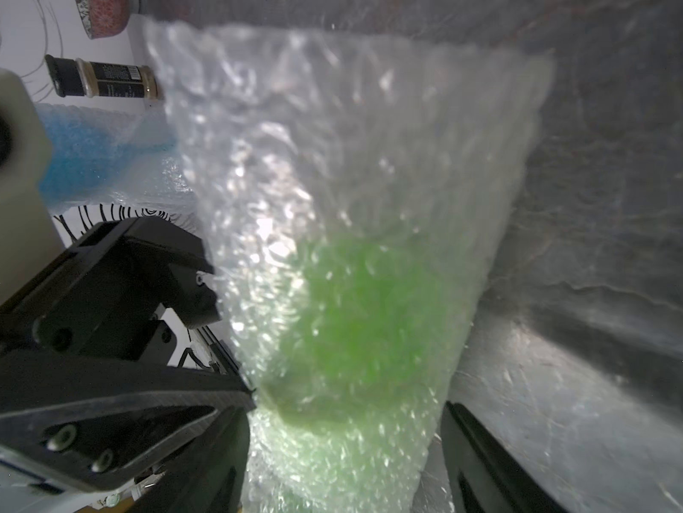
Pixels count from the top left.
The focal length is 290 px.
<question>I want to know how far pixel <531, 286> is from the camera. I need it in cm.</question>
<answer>Pixel <531, 286> sits about 10.4 cm away.</answer>
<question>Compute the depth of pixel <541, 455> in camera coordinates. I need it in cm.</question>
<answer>Pixel <541, 455> sits about 11.7 cm away.</answer>
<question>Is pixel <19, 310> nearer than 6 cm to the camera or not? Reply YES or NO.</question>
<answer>NO</answer>
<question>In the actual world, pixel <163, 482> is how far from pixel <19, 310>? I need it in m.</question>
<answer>0.090 m</answer>
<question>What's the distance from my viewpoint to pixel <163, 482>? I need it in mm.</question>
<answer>Pixel <163, 482> sits about 64 mm away.</answer>
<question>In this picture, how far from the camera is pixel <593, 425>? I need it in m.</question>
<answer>That's 0.100 m.</answer>
